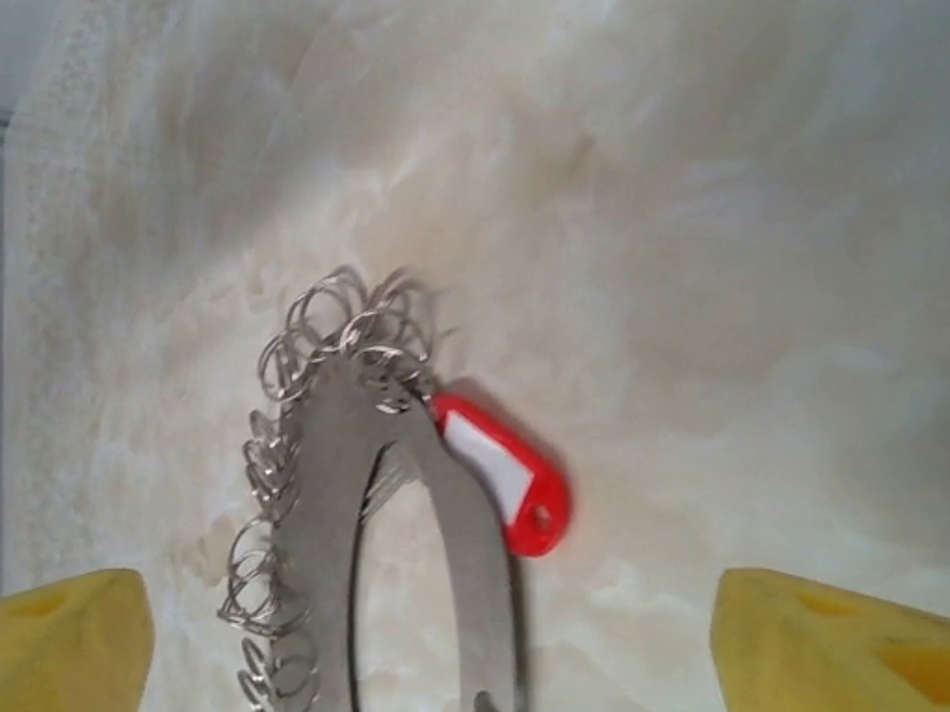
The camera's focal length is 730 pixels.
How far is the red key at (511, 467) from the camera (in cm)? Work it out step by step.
True span ≈ 4.0 cm
Edge pixels: (471, 400), (556, 543)
Span in the image = sqrt((556 - 471)^2 + (543 - 400)^2) = 166 px
Distance from the camera = focal length * true span / span in the image = 730 * 4.0 / 166 = 17.6 cm
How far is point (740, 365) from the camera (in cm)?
12.6
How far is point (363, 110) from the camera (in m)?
0.22
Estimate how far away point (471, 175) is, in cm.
18.4
